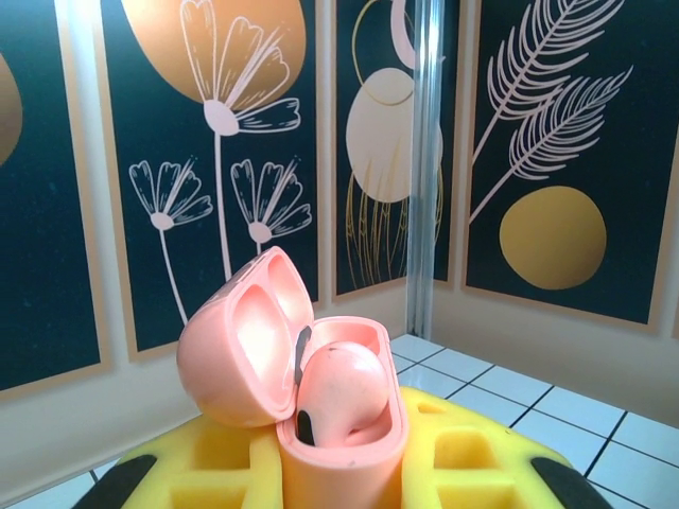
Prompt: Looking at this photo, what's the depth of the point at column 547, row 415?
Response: About 0.590 meters.

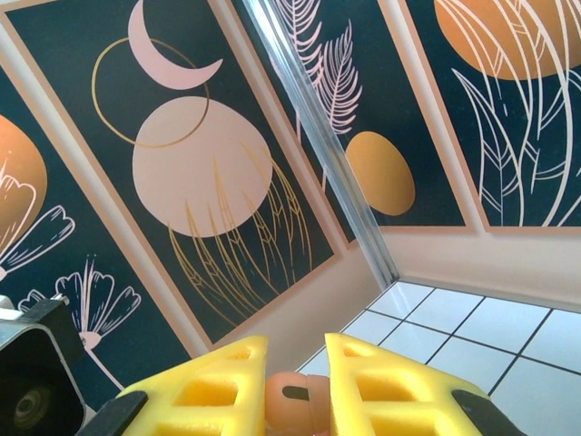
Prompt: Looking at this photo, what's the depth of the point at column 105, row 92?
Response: About 0.578 meters.

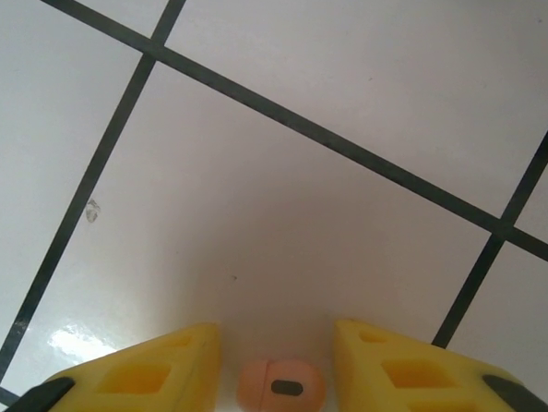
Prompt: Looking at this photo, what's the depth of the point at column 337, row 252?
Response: About 0.093 meters.

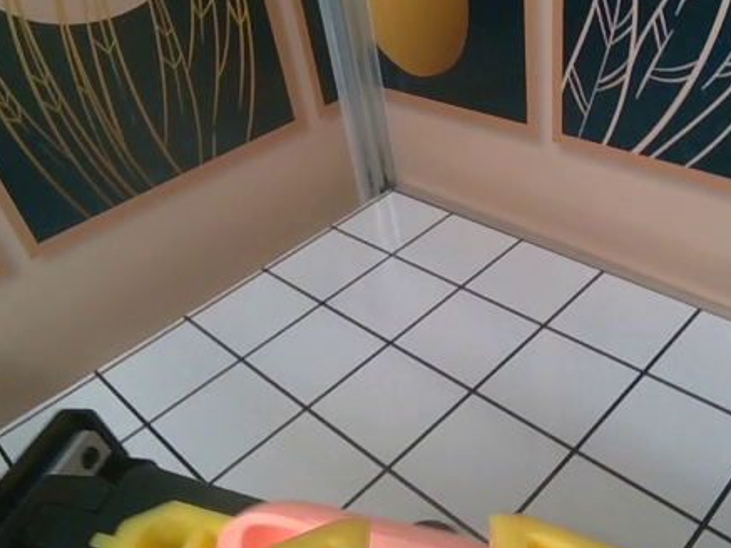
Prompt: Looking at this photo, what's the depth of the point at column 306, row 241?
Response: About 0.777 meters.

